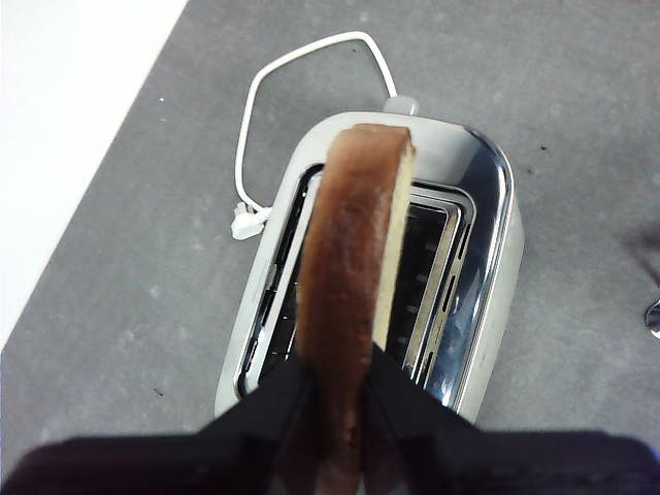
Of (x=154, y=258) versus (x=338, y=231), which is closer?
(x=338, y=231)

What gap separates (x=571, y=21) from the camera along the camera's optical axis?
1.461ft

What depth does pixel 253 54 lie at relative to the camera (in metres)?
0.595

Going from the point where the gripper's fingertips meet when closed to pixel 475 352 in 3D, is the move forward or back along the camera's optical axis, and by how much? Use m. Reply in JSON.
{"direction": "forward", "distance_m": 0.141}

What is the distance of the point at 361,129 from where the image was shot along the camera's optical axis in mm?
107

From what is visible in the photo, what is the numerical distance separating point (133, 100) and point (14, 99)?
159 mm

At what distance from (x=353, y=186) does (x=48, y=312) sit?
70.8 centimetres

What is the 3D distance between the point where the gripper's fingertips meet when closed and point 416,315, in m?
0.157

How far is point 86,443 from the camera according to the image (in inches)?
2.24

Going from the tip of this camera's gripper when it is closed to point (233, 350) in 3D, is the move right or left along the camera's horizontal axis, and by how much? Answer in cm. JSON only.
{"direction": "left", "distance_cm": 7.3}

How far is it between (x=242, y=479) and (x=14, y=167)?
25.33 inches

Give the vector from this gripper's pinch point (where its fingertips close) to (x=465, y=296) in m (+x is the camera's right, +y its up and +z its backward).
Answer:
(0.071, 0.002, -0.140)

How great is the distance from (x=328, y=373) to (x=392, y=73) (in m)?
0.468

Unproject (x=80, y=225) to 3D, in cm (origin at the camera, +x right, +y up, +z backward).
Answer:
(-36.3, 3.2, -66.6)

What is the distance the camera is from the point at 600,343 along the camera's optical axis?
1.288ft

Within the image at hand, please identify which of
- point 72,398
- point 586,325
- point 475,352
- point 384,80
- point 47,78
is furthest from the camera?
point 72,398

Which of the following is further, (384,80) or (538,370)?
(384,80)

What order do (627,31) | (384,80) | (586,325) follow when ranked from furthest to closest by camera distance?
(384,80)
(627,31)
(586,325)

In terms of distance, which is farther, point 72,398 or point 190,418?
point 72,398

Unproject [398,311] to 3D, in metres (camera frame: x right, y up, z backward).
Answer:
(0.036, -0.038, -0.281)

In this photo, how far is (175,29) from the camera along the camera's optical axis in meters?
0.658

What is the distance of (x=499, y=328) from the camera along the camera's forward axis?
37.0 cm

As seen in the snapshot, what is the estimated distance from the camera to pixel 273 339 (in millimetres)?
320

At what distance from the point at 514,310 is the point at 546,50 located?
0.824 ft

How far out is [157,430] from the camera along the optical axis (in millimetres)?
555

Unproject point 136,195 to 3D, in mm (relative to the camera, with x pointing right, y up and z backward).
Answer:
(-271, 71, -633)

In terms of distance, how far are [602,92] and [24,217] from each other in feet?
2.226
